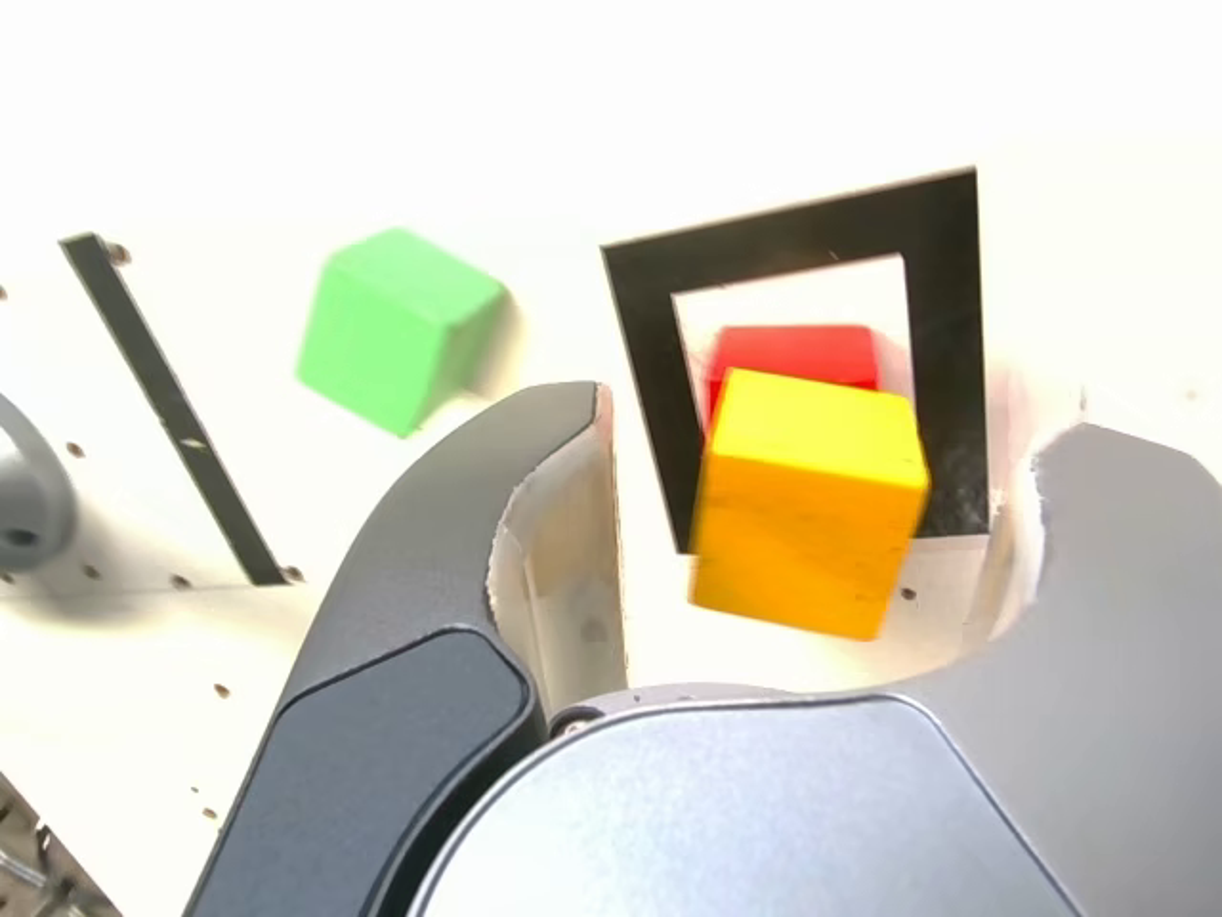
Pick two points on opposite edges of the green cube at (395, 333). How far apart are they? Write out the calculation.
Physical size ≈ 5.4 cm
Edge pixels: (356, 413), (439, 247)
Apparent size = √((439 − 356)² + (413 − 247)²) = 186 px
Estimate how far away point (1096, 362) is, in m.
0.19
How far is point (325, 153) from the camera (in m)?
0.22
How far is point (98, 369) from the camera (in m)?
0.28
